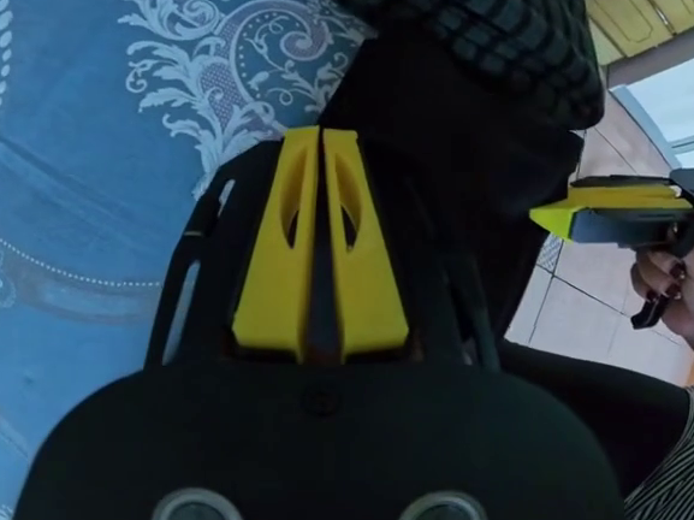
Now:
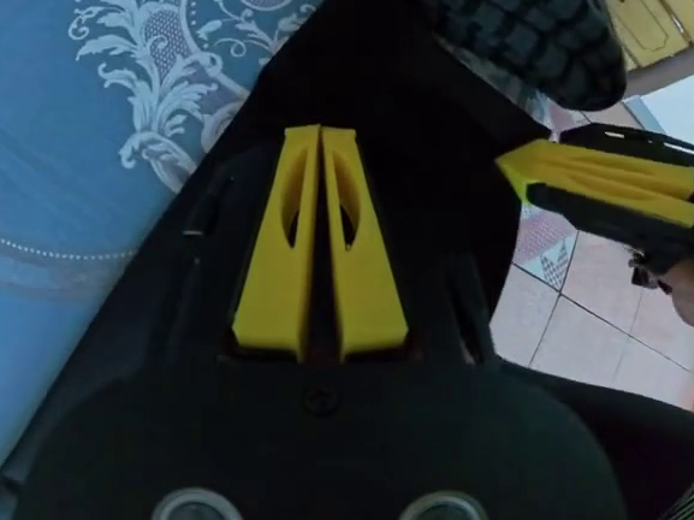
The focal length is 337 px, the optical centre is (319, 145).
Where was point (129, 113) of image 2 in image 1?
[198, 159]
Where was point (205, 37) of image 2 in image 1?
[256, 88]
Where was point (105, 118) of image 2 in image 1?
[176, 165]
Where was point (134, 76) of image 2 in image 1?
[197, 125]
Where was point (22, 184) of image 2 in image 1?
[101, 227]
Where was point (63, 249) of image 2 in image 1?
[149, 280]
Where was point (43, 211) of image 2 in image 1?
[127, 249]
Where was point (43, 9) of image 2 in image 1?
[94, 60]
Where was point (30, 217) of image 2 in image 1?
[114, 255]
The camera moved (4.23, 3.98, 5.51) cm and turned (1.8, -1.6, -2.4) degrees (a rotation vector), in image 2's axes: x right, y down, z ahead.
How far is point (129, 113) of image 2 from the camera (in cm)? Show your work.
Match in image 1: (198, 159)
Lens distortion: too large to triangulate
Depth by eye ≈ 22.1 cm
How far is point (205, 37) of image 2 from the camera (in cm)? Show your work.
Match in image 1: (256, 88)
Lens distortion: too large to triangulate
Depth by eye ≈ 24.5 cm
